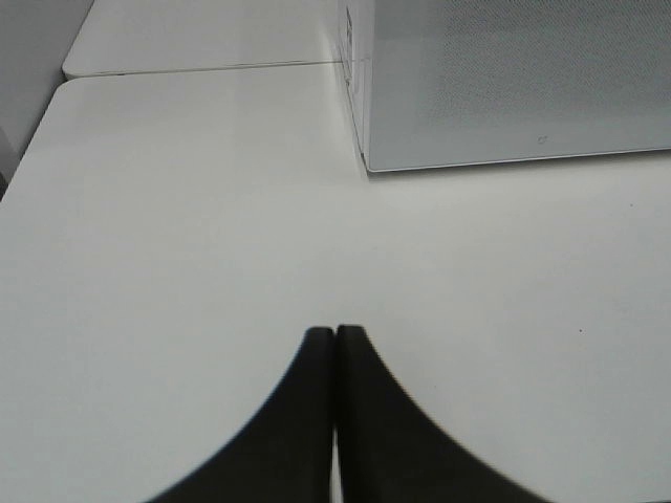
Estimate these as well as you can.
**Question:** What's the length of the vector from the white microwave near (503, 85) to the spot at (613, 357), in centimeters? Roughly is fine. Format: JSON
**Answer:** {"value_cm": 24}

**Question:** In this picture, how far from the camera is the white microwave near (503, 85), in centimeters? Roughly is fine. Format: JSON
**Answer:** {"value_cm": 45}

**Question:** Give the depth of the spot at (362, 197) relative to the camera. (Unit: centimeters) Roughly is fine. Format: JSON
**Answer:** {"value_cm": 51}

**Question:** the depth at the white desk near (190, 232), in centimeters? Roughly is fine. Format: JSON
**Answer:** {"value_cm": 49}

